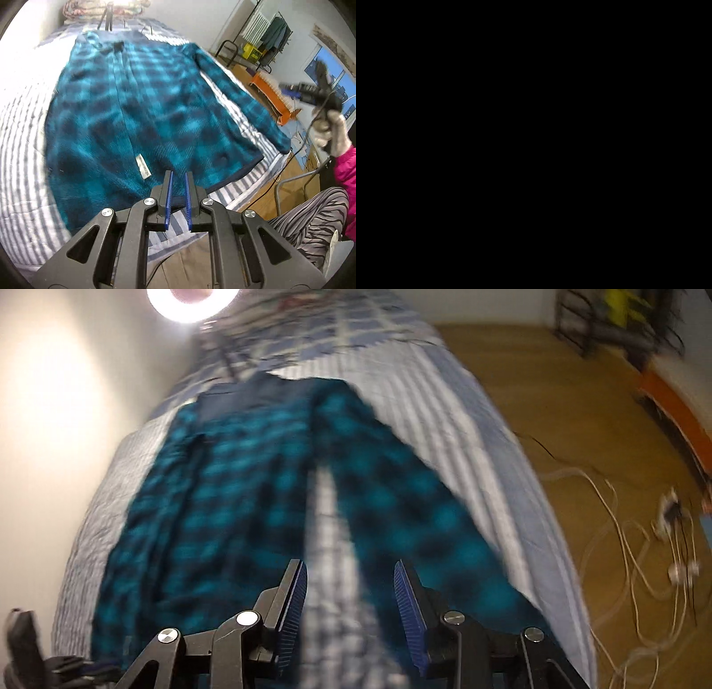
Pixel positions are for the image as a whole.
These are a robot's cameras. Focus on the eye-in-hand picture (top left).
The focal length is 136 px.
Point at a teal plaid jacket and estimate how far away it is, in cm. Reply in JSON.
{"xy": [142, 106], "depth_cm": 21.1}
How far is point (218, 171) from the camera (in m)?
0.22
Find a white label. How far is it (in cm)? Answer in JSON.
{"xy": [142, 166], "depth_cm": 16.4}
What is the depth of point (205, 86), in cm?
35.1
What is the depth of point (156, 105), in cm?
25.0
